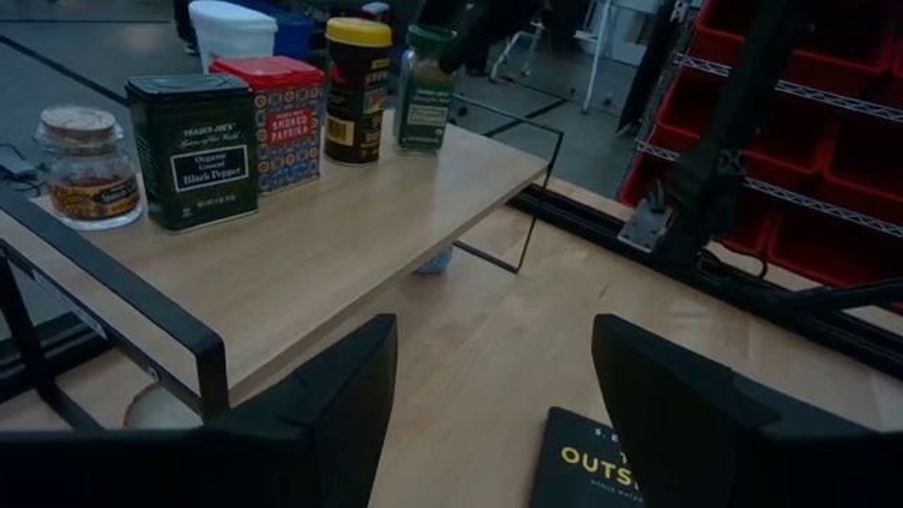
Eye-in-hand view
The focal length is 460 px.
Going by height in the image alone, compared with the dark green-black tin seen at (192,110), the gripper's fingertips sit lower.
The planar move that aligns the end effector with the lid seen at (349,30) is 3.5 inches left and 3.9 inches up.
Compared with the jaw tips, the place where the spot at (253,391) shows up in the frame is lower.
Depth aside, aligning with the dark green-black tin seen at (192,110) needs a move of 5.8 inches left and 1.9 inches up.
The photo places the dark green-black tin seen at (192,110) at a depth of 9.4 inches.
